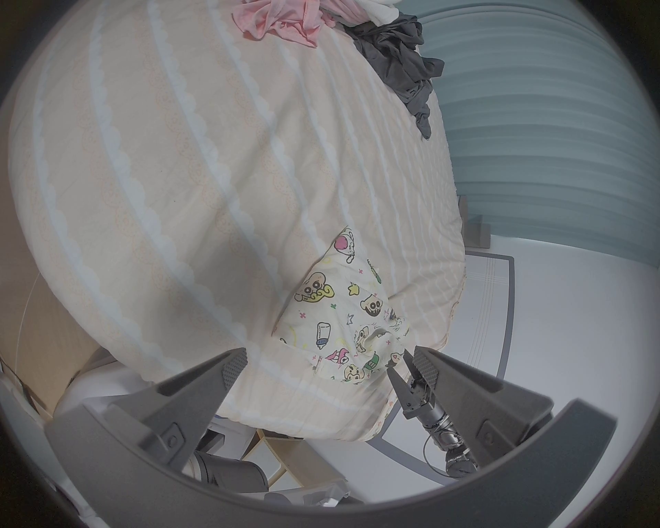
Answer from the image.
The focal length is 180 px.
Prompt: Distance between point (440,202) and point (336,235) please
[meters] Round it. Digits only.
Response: 0.67

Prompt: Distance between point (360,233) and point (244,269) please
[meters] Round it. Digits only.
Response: 0.20

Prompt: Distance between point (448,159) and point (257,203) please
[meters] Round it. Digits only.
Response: 1.12

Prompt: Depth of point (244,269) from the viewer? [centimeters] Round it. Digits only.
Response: 18

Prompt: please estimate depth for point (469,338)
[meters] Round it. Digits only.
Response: 0.79

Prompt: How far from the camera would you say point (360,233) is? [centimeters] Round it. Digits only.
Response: 30

